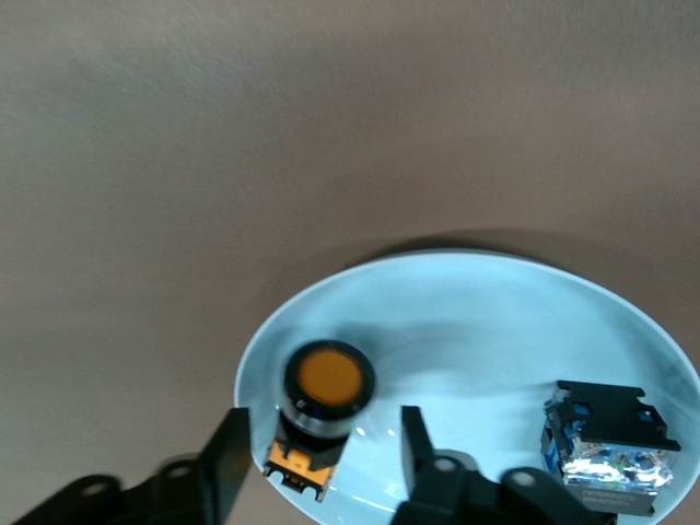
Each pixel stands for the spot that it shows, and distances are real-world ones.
the point at (199, 433) / the point at (34, 400) distance ... 105 millimeters
distance from the point at (374, 165) to the point at (77, 90) ... 110 millimeters
depth of the point at (266, 26) ... 129 millimeters
lens-to-point at (199, 433) distance ... 234 millimeters
